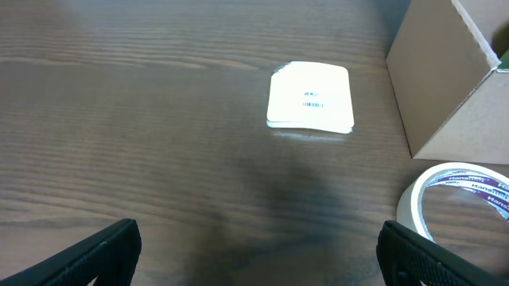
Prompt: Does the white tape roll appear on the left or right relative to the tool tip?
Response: In this image, the white tape roll sits on the gripper's right.

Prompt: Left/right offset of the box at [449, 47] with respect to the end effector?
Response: The arm's lateral step to align the jaws with the box is 13.5 centimetres to the right.

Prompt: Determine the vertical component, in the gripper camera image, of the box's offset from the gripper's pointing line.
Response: In gripper coordinates, the vertical delta from the gripper's pointing axis to the box is 5.4 centimetres up.

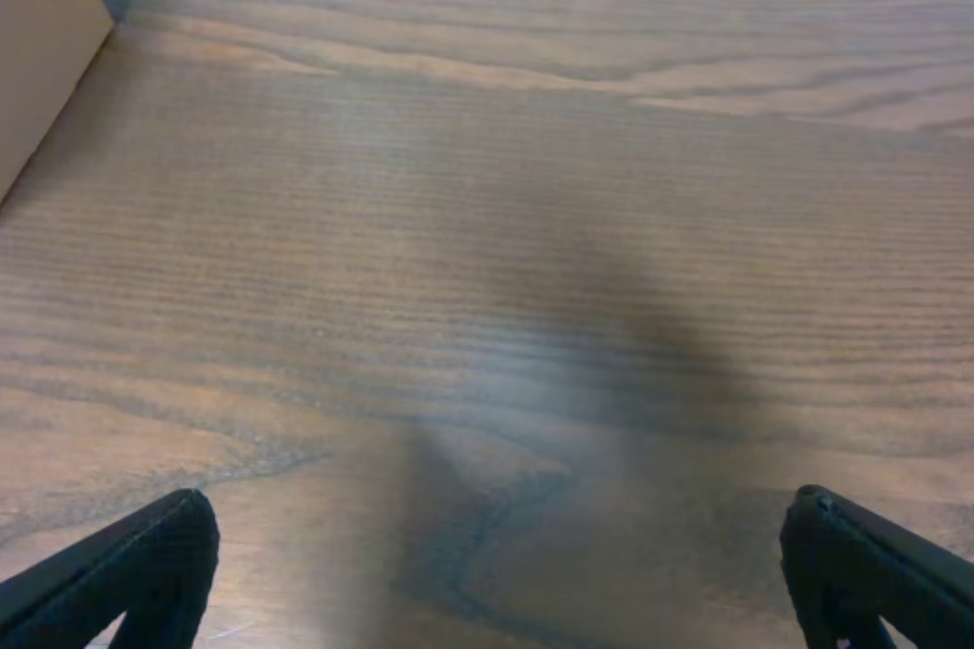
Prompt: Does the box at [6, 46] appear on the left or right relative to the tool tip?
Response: In this image, the box sits on the gripper's left.

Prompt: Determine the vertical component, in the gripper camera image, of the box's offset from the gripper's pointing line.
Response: In gripper coordinates, the vertical delta from the gripper's pointing axis to the box is 7.5 centimetres up.

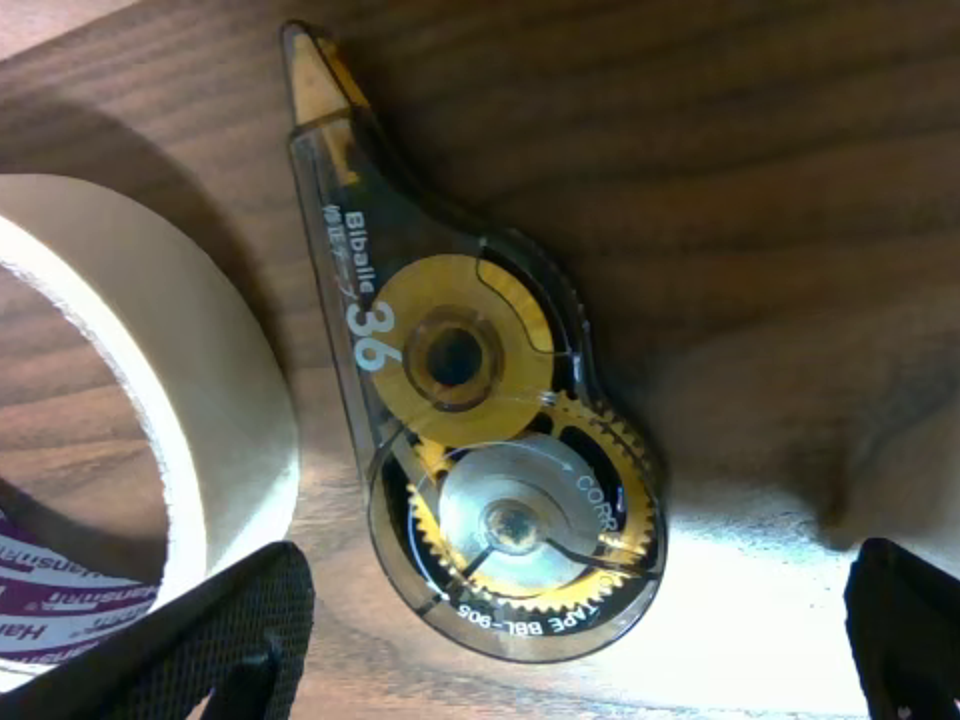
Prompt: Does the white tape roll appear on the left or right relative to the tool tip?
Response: In this image, the white tape roll sits on the gripper's left.

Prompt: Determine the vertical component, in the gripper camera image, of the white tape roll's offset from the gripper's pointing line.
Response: In gripper coordinates, the vertical delta from the gripper's pointing axis to the white tape roll is 4.3 centimetres up.

